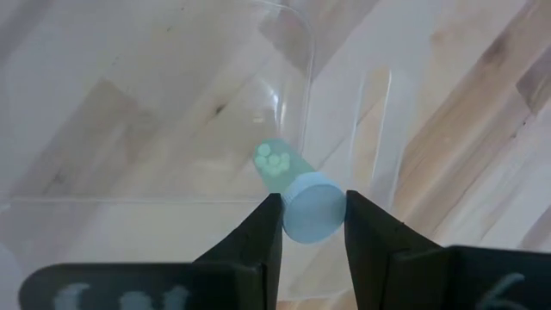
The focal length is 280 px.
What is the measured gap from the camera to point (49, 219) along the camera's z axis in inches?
6.16

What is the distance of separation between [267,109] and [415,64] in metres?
0.109

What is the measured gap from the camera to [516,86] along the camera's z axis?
221mm

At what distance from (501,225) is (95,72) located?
34.1 cm

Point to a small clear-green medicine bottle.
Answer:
(277, 165)

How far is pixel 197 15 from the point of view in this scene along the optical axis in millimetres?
151

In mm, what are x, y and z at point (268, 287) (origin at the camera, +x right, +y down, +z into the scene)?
(-2, 33, 70)

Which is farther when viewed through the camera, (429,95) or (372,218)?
(429,95)

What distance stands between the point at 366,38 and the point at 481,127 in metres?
0.126

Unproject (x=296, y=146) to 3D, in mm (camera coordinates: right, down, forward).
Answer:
(13, -6, 185)

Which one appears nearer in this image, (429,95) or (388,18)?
(388,18)

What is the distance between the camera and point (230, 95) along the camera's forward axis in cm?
16.6

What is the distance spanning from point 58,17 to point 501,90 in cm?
29.6

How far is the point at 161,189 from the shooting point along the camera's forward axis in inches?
6.65

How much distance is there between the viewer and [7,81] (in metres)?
0.137

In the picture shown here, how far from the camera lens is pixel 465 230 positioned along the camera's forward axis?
0.809 feet

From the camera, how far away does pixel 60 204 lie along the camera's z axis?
0.156 m

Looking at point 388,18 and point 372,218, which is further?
point 388,18
